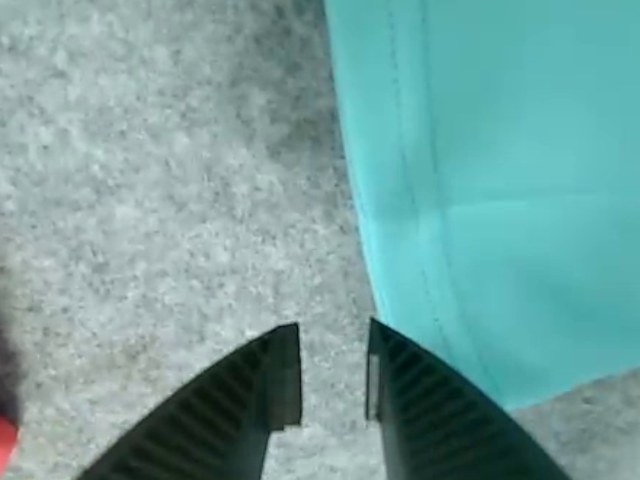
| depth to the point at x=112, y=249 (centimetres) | 15.5 |
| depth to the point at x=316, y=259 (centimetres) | 16.0 |
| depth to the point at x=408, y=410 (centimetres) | 10.5 |
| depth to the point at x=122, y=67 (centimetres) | 13.0 |
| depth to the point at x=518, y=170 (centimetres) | 14.1 |
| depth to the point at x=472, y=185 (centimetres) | 14.2 |
